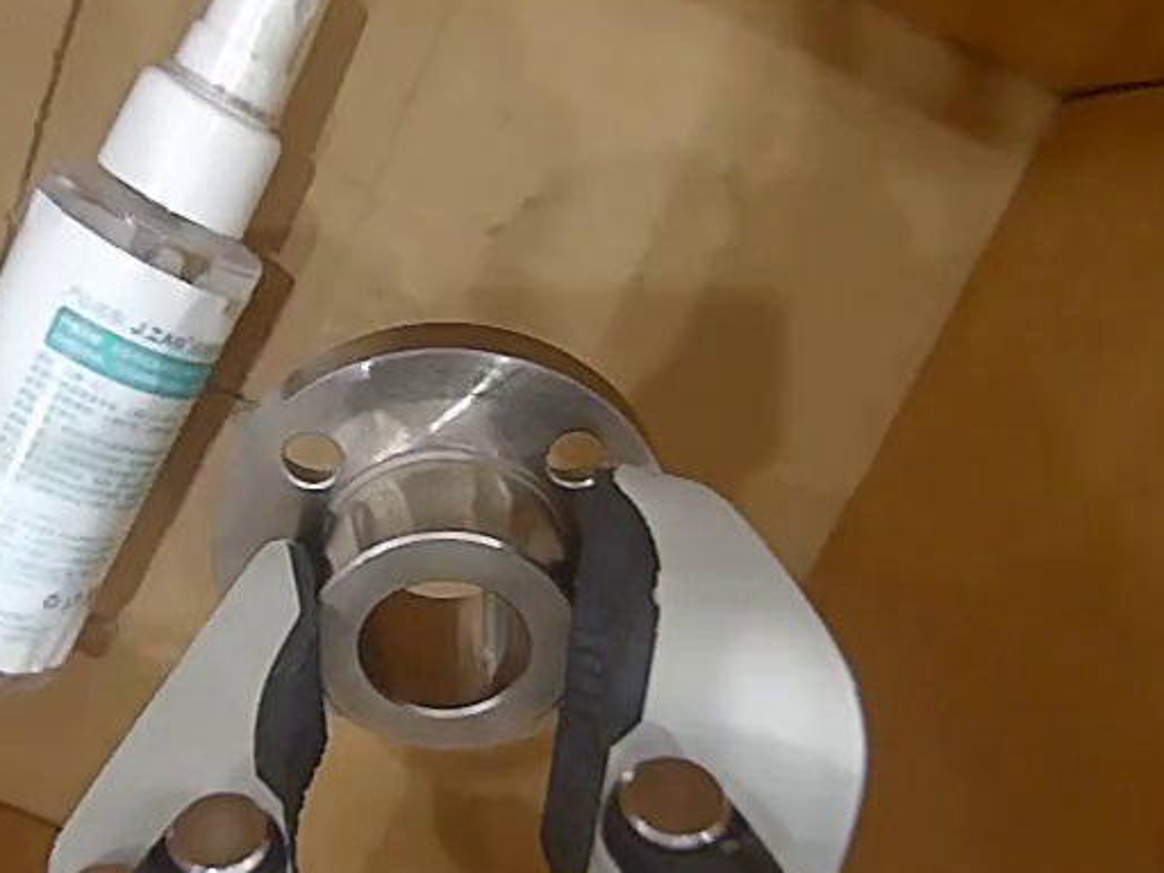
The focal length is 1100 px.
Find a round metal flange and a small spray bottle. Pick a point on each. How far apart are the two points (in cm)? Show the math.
Round metal flange: pixel (421, 455), depth ≈ 12.3 cm
Small spray bottle: pixel (128, 271), depth ≈ 17.3 cm
Offset in the image plane ≈ 5.9 cm
Depth offset = 17.3 - 12.3 = 5.0 cm
Total distance = sqrt(offset in the image plane^2 + depth offset^2) = sqrt(5.9^2 + 5.0^2) = 7.7 cm
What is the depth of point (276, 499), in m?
0.123
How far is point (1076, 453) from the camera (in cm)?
15.4
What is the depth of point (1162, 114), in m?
0.160
